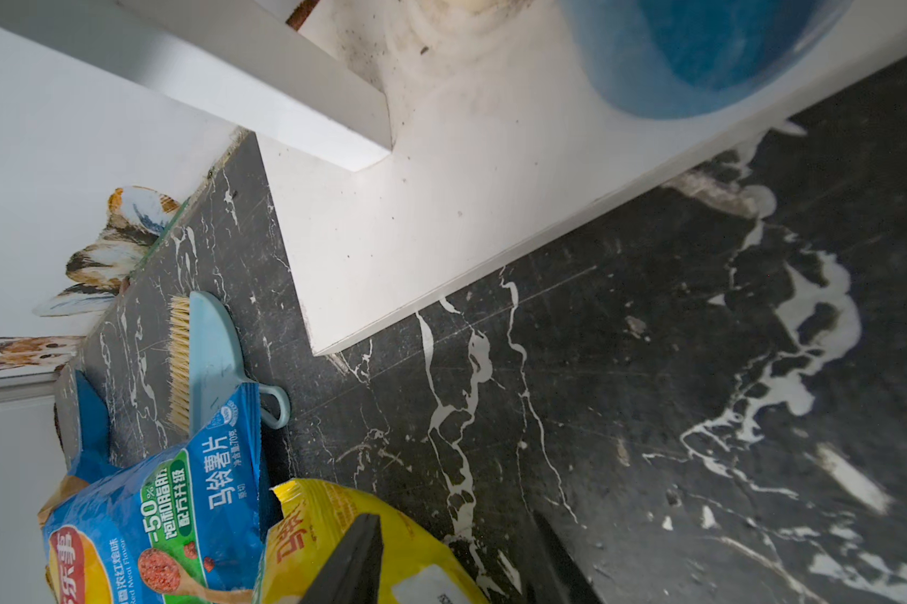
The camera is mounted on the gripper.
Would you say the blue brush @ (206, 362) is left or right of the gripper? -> Left.
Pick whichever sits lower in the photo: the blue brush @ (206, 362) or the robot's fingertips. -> The robot's fingertips.
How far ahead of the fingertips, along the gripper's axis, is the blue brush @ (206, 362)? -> 17.6 centimeters.
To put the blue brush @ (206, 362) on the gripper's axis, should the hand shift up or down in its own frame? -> Down.
